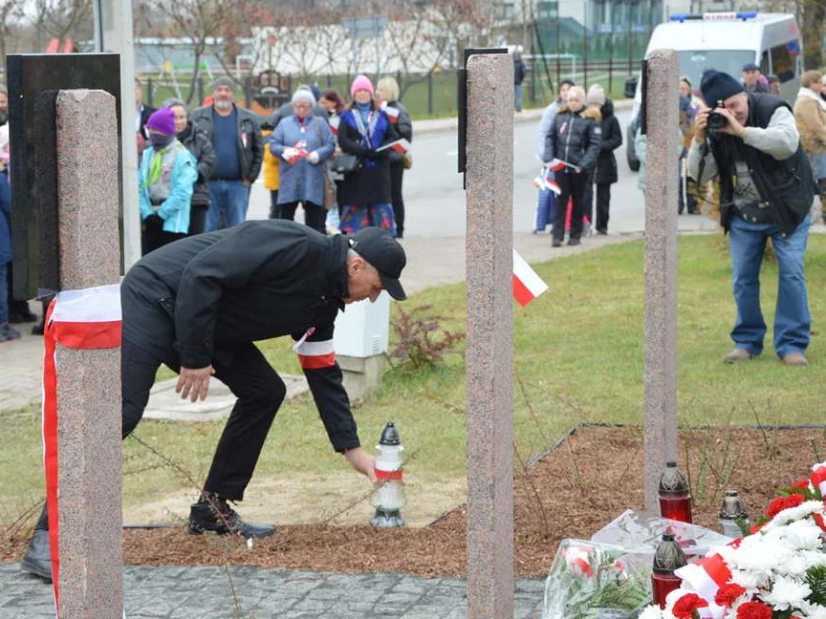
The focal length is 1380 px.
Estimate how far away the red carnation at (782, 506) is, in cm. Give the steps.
Endpoints: (766, 515), (803, 495)
Physical size ≈ 12.9 cm
Apparent size = √((803 - 766)² + (515 - 495)²) = 42 px
Depth = focal length · physical size / apparent size = 1380 · 12.9 / 42 = 423.9 cm
